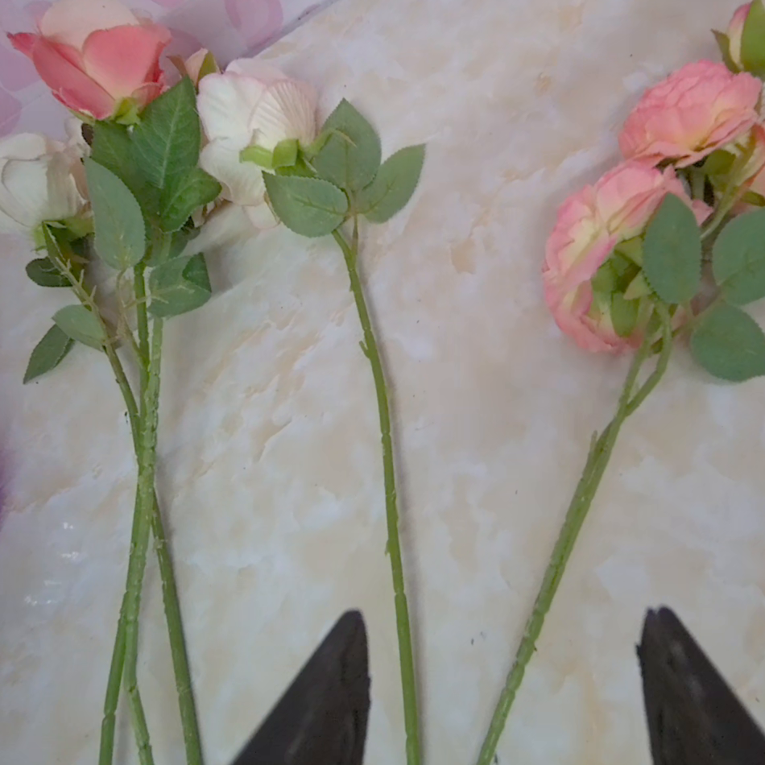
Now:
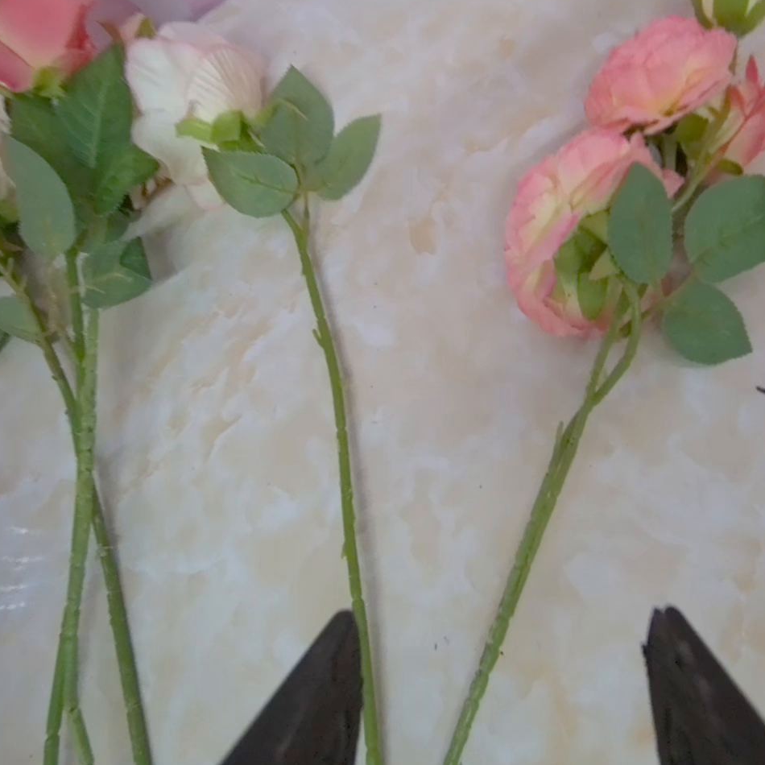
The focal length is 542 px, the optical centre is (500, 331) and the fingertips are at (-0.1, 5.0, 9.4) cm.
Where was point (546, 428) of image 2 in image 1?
[581, 437]
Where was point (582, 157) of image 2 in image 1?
[619, 187]
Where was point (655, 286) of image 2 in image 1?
[685, 306]
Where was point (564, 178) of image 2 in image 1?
[602, 206]
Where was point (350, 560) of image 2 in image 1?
[393, 557]
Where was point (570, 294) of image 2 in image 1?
[604, 312]
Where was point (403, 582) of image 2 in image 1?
[442, 579]
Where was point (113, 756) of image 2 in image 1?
[165, 737]
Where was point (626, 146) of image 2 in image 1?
[660, 178]
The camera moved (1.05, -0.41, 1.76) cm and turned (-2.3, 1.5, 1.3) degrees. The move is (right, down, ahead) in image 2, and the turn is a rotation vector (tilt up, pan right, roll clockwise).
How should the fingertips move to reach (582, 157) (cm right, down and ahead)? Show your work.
In image 1: (619, 187)
Lens distortion: small
Corrected for the turn = (619, 187) rotated by (2.3, -1.5, -1.3) degrees = (602, 162)
Disparity in x = 602 − 582 = 20 px
Pixels from centre = 602 − 500 = 102 px
Depth = (focal length × move right − pixels from centre × move ahead) / disparity = (542 × 1.05 − 102 × 1.76) / 20 = (569.1 − 179.52) / 20 = 389.58 / 20 = 19.5 cm
Right of the camera ≈ 3.0 cm
Down from the camera ≈ -5.9 cm
Offset = (right, down, depth) − fingertips = (3.0, -5.9, 19.5) − (-0.1, 5.0, 9.4) = (3.1, -10.9, 10.1) cm
Between the fingers? no
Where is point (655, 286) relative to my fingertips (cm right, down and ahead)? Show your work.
In image 1: (685, 306)
Lens distortion: small, but non-square pixels can throw off triangulation
Depth by eye ≈ 21.1 cm
Right of the camera = (x − centre x) × depth / focal length = (655 − 500) × 21.1 / 542 = 6.0 cm
Down from the camera = (y − centre y) × depth / focal length = (286 − 331) × 21.1 / 542 = -1.8 cm
Offset = (right, down, depth) − fingertips = (6.0, -1.8, 21.1) − (-0.1, 5.0, 9.4) = (6.1, -6.8, 11.7) cm
Between the fingers? no
